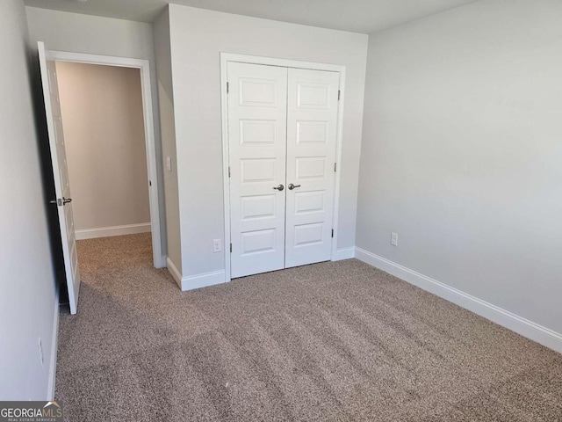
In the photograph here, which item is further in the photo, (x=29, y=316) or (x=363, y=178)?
(x=363, y=178)

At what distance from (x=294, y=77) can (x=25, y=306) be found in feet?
9.31

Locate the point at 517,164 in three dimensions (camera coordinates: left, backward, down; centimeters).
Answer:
(-171, -258, -33)

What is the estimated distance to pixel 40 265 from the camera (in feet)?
7.24

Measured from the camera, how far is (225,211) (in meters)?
3.41

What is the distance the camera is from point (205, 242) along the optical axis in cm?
337

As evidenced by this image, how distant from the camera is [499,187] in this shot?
2713mm

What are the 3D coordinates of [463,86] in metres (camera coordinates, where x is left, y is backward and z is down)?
(-1.47, -2.88, -1.00)

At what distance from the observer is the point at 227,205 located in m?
3.40

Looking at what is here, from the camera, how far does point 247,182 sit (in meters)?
3.47

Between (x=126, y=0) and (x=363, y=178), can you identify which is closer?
(x=126, y=0)

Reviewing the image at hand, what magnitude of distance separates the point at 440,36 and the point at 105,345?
11.6ft

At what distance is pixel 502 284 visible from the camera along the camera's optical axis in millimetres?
2766

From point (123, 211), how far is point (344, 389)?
4047 millimetres

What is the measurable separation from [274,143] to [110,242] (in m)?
2.71

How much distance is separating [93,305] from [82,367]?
0.89 metres

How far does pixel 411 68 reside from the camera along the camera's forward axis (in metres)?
3.30

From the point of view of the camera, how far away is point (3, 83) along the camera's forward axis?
5.39 ft

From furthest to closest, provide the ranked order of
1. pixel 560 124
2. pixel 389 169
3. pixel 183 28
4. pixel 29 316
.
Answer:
1. pixel 389 169
2. pixel 183 28
3. pixel 560 124
4. pixel 29 316

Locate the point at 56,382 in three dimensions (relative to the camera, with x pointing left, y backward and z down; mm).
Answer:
(1296, -2064, 992)

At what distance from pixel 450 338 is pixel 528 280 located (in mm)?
710

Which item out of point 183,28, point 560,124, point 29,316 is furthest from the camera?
point 183,28

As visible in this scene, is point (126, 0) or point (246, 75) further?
point (246, 75)
